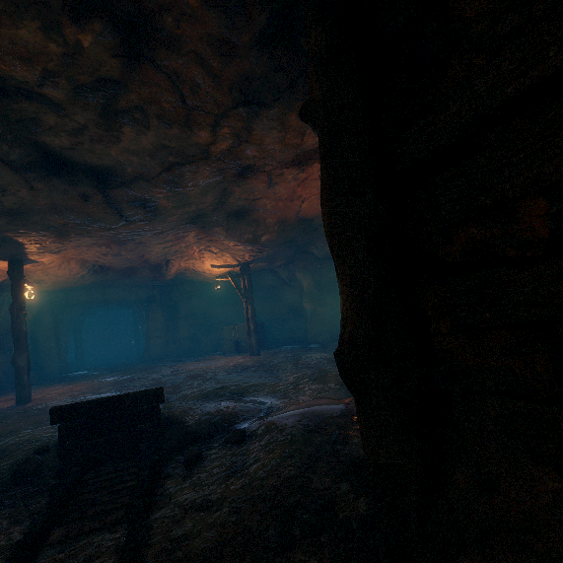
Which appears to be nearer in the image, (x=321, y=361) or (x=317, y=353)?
(x=321, y=361)

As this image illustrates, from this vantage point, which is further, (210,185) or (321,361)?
(321,361)

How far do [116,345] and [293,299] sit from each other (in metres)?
18.5

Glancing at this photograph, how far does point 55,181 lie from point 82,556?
6704 mm

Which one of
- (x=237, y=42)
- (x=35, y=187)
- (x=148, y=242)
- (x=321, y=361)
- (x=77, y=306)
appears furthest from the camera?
(x=77, y=306)

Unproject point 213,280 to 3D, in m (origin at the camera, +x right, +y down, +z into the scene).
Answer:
(-3.99, -0.02, 18.72)

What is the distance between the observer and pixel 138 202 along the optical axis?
7863 millimetres

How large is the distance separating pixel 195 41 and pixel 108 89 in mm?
1491

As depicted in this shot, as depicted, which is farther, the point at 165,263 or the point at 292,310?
the point at 292,310

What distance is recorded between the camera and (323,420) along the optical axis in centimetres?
400

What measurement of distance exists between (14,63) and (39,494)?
4.87 meters

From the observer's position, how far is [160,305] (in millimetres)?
22209

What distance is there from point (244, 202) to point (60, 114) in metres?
4.68

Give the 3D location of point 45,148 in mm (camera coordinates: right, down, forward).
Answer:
(-4121, -2317, 5775)

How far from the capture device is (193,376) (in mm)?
10482

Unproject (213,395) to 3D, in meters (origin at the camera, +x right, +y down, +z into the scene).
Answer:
(-1.52, 2.57, 7.00)

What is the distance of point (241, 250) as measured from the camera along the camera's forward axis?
14.1 metres

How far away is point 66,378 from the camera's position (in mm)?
16929

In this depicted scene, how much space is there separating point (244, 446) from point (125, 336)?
29.9 meters

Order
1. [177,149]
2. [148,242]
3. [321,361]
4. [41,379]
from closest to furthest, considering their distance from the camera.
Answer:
[177,149], [321,361], [148,242], [41,379]

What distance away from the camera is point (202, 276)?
1786 centimetres

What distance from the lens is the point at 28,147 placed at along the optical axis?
223 inches

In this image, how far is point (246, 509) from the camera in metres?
2.29
